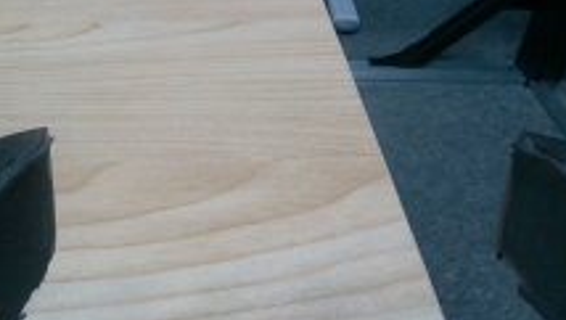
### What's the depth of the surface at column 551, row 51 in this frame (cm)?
around 132.3 cm

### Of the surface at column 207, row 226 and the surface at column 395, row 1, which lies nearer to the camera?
the surface at column 207, row 226

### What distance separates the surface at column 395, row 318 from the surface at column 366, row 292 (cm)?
around 1.0 cm

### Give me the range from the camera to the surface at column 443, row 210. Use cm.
around 104.7 cm

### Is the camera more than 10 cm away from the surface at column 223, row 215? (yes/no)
yes

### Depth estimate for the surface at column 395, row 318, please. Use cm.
around 15.3 cm

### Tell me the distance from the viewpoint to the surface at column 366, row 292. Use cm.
around 15.8 cm

